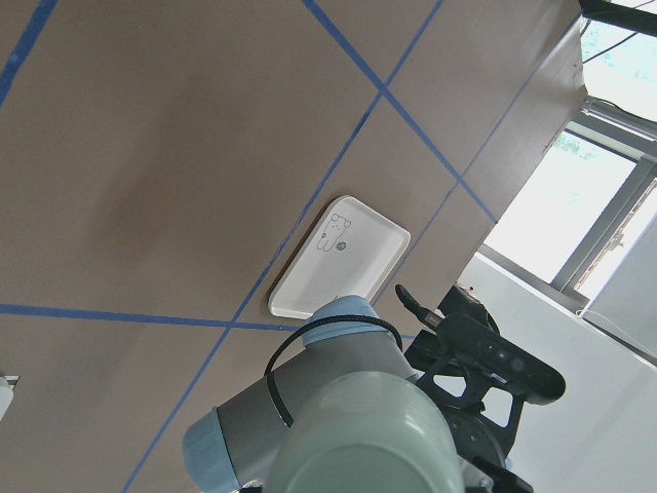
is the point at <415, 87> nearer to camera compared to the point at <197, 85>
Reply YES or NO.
NO.
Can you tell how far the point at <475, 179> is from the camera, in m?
1.045 m.
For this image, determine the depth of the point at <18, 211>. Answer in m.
0.400 m.
